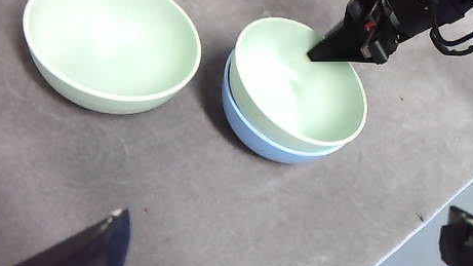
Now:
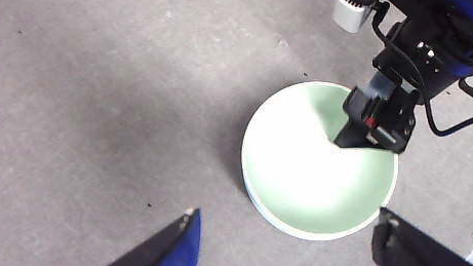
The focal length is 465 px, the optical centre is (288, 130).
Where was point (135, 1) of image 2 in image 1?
out of view
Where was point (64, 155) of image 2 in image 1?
hidden
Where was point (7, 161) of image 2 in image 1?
out of view
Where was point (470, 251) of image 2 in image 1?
[413, 228]
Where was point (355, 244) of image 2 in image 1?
[312, 193]
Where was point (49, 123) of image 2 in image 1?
out of view
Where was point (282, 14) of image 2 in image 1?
out of view
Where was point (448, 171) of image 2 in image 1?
[399, 157]
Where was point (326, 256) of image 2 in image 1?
[283, 195]
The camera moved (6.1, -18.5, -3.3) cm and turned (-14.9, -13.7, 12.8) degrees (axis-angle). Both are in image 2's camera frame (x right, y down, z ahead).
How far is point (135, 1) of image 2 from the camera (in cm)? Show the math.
Match in image 1: out of view, so can't triangulate
Depth by eye ≈ 53.6 cm
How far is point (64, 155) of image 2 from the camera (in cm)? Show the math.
Match in image 1: hidden, so can't triangulate
Depth by eye ≈ 46.0 cm
